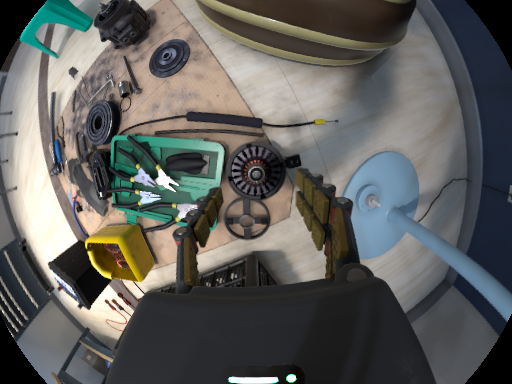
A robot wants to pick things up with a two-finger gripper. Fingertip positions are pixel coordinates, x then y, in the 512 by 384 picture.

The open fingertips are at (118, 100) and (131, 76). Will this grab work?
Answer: Yes

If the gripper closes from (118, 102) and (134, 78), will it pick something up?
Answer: Yes

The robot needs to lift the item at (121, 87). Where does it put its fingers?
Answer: [[127, 103], [128, 76]]

